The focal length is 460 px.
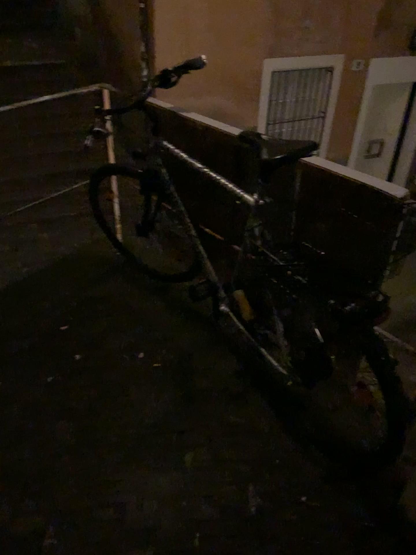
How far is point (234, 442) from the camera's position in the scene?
1649mm

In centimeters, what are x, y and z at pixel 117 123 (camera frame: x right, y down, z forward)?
(-38, -62, 192)

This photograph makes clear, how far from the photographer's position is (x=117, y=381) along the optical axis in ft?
6.14

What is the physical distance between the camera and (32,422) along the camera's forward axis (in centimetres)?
169

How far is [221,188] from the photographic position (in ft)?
6.48

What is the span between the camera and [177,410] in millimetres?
1769

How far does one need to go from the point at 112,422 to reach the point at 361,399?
2.92 ft

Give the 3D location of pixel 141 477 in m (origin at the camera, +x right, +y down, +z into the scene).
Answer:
(-0.22, 0.68, 1.52)

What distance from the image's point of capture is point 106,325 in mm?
2156

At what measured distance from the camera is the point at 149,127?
5.85 feet

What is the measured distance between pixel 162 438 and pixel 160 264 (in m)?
1.01

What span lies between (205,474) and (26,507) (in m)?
0.57

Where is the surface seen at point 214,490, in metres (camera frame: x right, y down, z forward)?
(0.02, 0.71, 1.50)

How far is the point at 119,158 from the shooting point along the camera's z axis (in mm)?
2047

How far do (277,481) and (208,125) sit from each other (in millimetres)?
1346

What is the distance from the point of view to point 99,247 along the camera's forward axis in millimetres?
2729
